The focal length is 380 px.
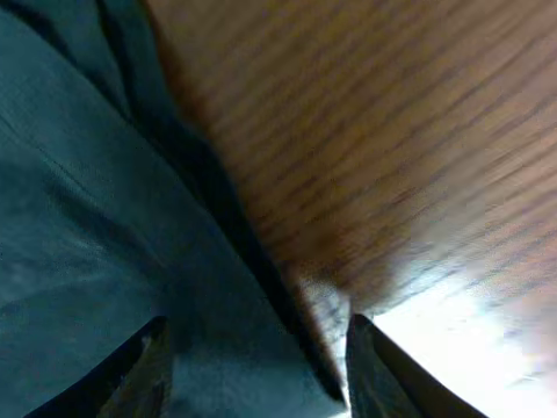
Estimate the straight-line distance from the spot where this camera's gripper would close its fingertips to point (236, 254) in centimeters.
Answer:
2.3

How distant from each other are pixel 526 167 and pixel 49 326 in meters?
0.134

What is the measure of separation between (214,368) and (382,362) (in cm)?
5.4

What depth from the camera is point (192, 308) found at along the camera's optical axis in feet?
0.330

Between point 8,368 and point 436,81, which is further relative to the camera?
point 8,368

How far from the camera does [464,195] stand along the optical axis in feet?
0.292

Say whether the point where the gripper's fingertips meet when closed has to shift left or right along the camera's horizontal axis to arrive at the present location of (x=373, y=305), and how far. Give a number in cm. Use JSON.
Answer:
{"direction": "right", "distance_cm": 3.0}

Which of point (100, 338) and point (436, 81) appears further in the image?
point (100, 338)

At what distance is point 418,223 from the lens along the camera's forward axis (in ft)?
0.303

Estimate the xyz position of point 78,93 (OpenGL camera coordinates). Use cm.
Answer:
(-4.8, 2.8, -8.7)

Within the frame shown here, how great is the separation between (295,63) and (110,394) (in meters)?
0.074

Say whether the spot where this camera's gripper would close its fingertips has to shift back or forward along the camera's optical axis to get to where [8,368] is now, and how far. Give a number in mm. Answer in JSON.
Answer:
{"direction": "forward", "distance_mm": 21}

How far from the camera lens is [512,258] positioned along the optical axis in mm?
92

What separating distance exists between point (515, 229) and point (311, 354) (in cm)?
6.1

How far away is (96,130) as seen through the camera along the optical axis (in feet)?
0.293

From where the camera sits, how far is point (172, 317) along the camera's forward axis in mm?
102

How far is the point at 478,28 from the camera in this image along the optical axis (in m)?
0.078

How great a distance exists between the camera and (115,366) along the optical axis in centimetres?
6.5

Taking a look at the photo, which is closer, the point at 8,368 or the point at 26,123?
the point at 26,123

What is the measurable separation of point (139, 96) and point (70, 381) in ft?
0.306

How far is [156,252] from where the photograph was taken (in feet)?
0.317

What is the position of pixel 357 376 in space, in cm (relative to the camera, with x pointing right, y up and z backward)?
(1.8, -3.7, -8.5)

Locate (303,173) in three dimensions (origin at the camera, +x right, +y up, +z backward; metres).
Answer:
(0.006, 0.009, -0.092)

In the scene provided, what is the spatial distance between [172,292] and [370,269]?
0.052 metres

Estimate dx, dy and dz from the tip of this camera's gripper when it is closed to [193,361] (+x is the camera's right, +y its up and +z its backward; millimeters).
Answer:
(-19, -9, -10)
